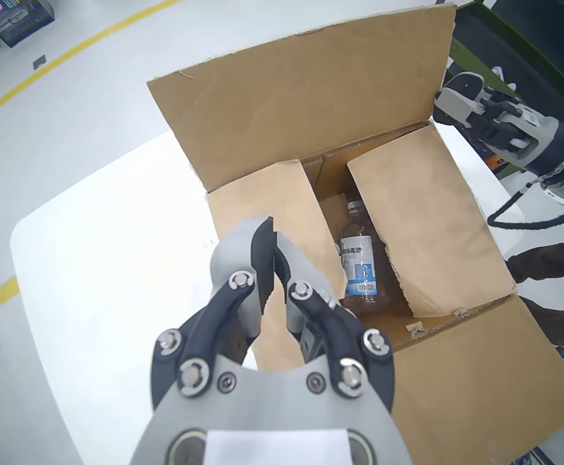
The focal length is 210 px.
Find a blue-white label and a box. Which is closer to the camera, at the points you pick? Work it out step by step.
Blue-white label: pixel (357, 257), depth ≈ 32.4 cm
Box: pixel (279, 126), depth ≈ 21.9 cm
Compare the depths: 21.9 < 32.4
Closer: box
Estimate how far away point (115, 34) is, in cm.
134.7
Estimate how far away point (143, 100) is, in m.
1.216
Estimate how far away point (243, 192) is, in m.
0.258
